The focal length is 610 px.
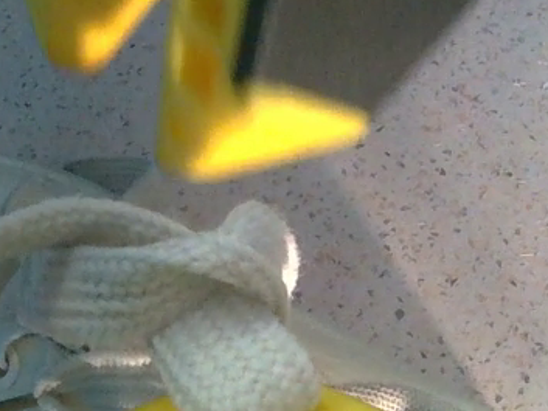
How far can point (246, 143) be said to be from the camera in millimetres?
108

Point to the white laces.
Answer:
(157, 278)

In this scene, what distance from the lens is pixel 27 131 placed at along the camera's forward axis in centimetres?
24.2

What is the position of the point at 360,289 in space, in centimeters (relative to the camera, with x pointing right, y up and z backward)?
(3.1, -3.0, -22.2)

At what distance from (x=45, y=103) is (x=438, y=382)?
0.187m

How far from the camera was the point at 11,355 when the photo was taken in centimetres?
15.1

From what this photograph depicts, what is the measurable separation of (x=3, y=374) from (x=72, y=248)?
0.090 m

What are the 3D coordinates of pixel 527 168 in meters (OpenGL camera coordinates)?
(0.102, 0.015, -0.249)

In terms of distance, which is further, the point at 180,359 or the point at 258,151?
the point at 258,151

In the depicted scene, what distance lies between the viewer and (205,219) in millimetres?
230

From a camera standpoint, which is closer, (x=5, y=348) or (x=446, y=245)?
(x=5, y=348)

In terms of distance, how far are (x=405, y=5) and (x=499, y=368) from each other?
15.2 cm

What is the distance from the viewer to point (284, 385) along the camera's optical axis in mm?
73

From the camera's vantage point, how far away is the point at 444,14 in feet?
0.363

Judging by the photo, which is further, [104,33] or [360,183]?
[360,183]

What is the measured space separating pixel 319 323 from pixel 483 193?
0.282 ft

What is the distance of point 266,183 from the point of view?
23.8 centimetres

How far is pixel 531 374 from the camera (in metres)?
0.212
